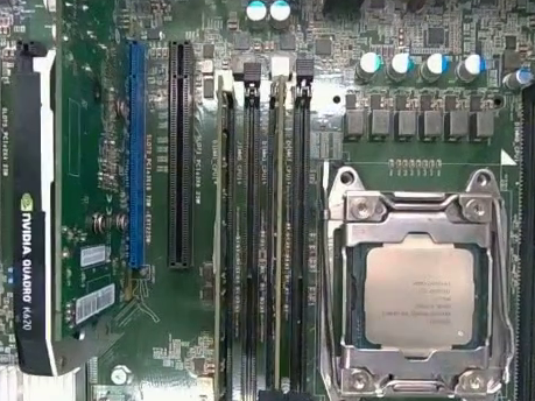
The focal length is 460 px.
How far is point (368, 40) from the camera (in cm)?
18.8
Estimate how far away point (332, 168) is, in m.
0.189
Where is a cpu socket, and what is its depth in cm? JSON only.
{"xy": [420, 285], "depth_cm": 18.3}
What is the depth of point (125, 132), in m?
0.173
